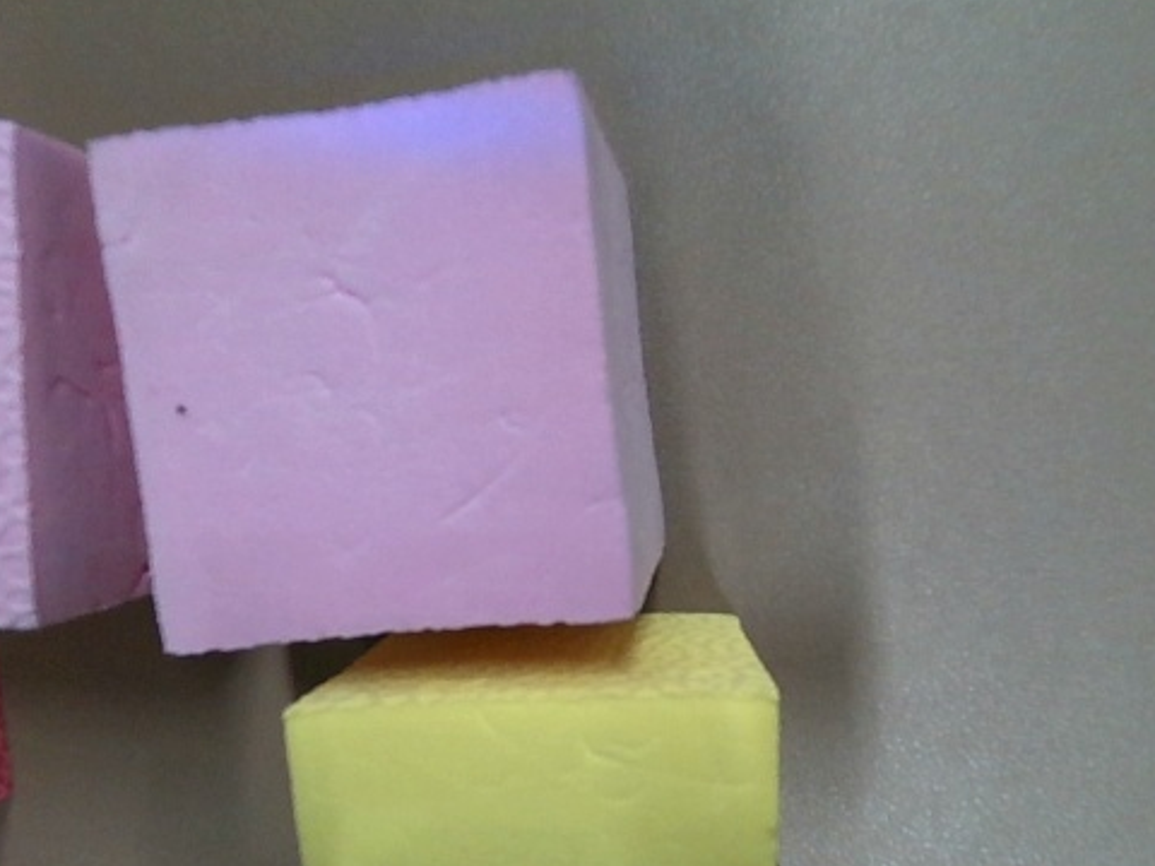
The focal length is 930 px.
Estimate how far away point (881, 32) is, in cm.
15.8
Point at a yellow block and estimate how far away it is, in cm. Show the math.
Position in the image: (540, 807)
Opposite edges: (301, 850), (776, 850)
Apparent size = 776 − 301 = 475 px
Real size ≈ 5.6 cm
Depth = focal length × real size / apparent size = 930 × 5.6 / 475 = 11.0 cm
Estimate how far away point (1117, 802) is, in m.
0.165
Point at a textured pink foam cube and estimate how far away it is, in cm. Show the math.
Position in the image: (378, 321)
Opposite edges: (347, 110), (425, 628)
Apparent size = √((425 − 347)² + (628 − 110)²) = 524 px
Real size ≈ 6.1 cm
Depth = focal length × real size / apparent size = 930 × 6.1 / 524 = 10.8 cm
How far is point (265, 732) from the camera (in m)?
0.178
